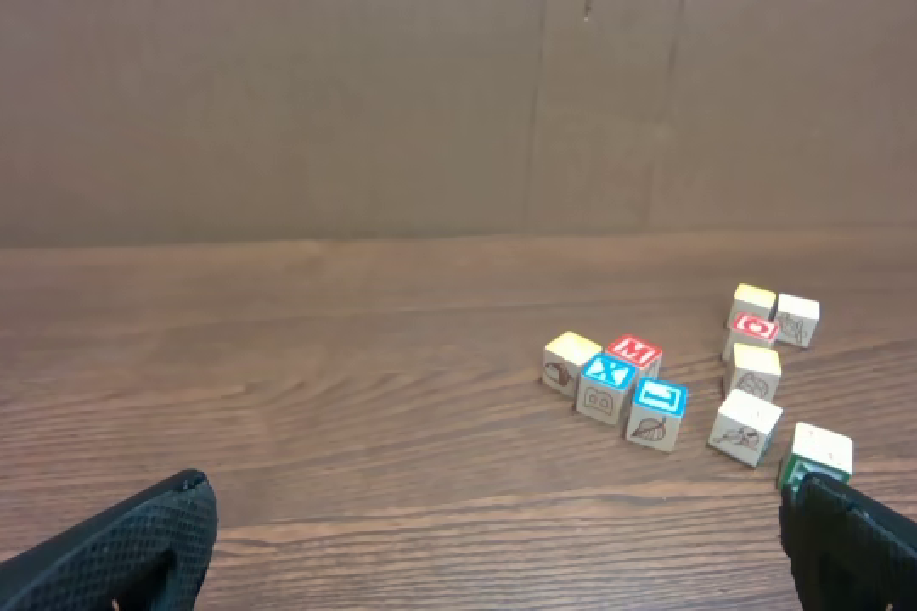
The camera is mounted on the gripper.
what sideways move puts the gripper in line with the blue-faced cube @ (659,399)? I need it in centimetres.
10.1 centimetres right
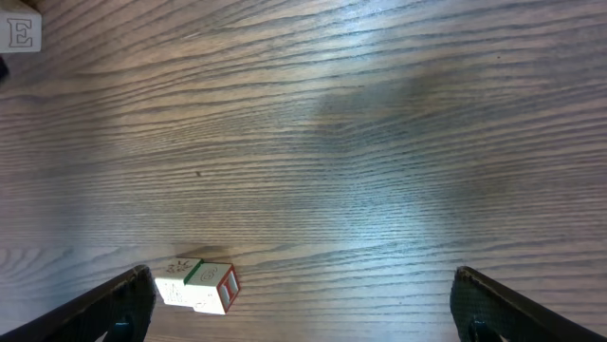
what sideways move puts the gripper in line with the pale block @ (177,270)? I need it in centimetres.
10.9 centimetres left
